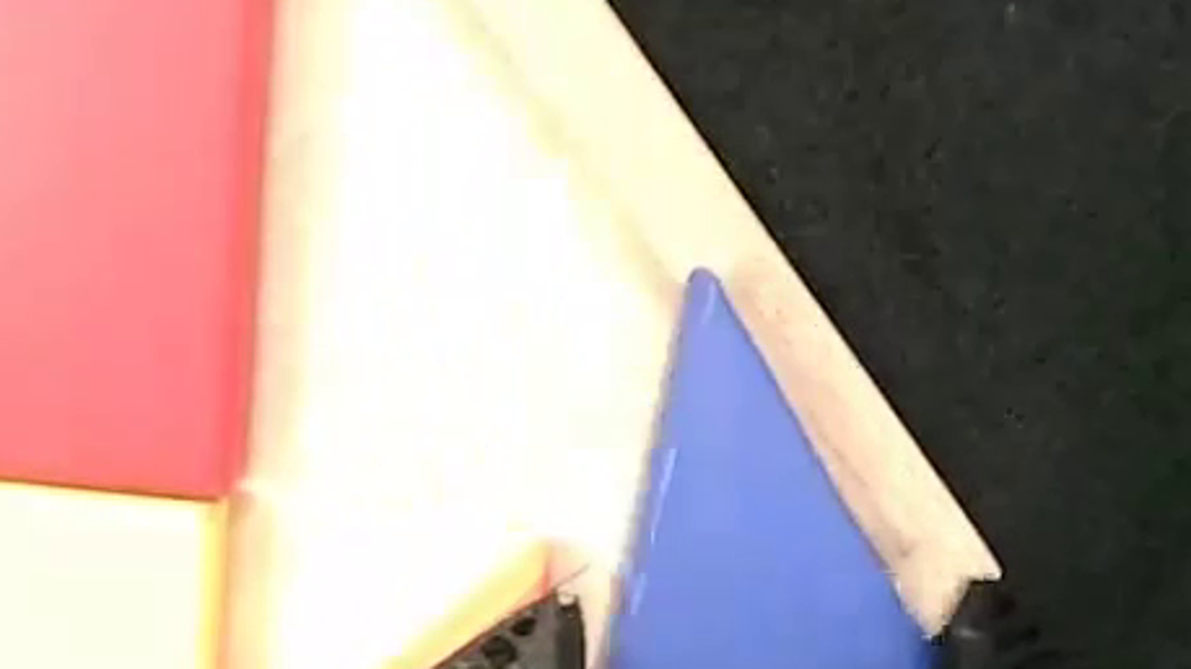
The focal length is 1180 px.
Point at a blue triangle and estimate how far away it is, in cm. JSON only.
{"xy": [764, 644], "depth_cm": 12.7}
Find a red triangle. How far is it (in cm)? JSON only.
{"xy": [66, 99], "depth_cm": 11.2}
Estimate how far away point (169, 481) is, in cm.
12.3
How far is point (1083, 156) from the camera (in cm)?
13.6
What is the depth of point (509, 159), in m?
0.124
